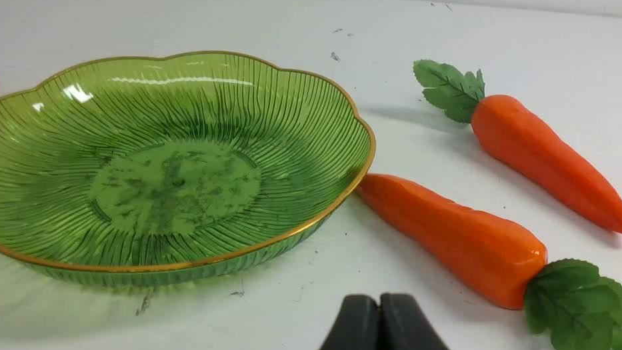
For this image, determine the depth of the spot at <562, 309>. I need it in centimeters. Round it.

29 centimeters

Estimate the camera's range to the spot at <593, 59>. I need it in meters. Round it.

0.59 meters

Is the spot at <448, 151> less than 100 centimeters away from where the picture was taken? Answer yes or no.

yes

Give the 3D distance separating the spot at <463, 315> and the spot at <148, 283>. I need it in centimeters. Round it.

16 centimeters

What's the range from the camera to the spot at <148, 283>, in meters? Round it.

0.29 meters

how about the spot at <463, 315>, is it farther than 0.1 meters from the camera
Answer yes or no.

yes

